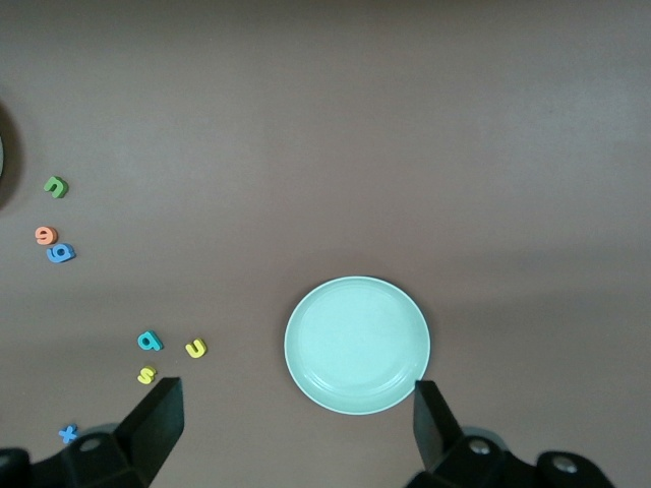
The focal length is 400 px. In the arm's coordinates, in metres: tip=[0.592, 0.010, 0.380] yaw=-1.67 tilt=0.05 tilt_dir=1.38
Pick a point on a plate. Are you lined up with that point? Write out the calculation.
Plate: at (358, 332)
Spot straight below the gripper: (332, 258)
Error right in the picture ≈ 0.036 m
Error up in the picture ≈ -0.106 m
Picture right, in the arm's axes = (cos(yaw), sin(yaw)) = (cos(-1.67), sin(-1.67)) = (-0.099, -0.995)
Picture up, in the arm's axes = (-sin(yaw), cos(yaw)) = (0.995, -0.099)
Move = error right * picture right + error up * picture up = 0.036 * (-0.099, -0.995) + (-0.106) * (0.995, -0.099) = (-0.109, -0.025) m
Target = tip + move = (0.592, 0.010) + (-0.109, -0.025) = (0.483, -0.015) m
Distance to move = sqrt((-0.109)^2 + (-0.025)^2) = 0.112 m
Lined up (within 0.02 m)? 0.112 >= 0.02, so no
